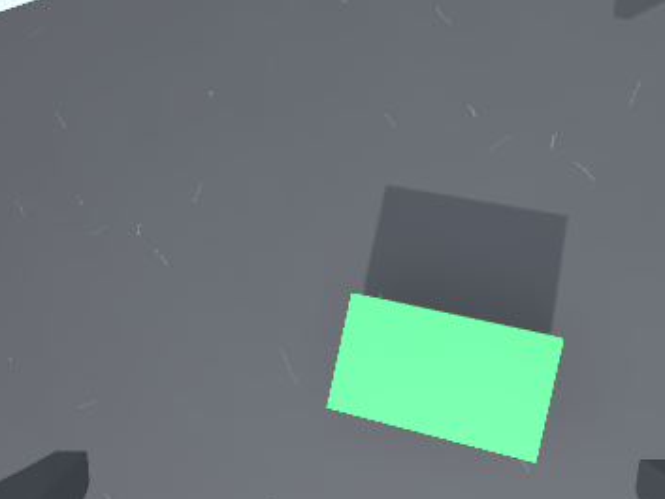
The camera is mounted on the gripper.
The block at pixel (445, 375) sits 0.28 m from the camera.
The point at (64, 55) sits 0.41 m from the camera.
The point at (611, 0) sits 0.35 m from the camera.
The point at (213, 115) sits 0.39 m from the camera.
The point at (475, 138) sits 0.35 m from the camera.
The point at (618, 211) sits 0.34 m from the camera.
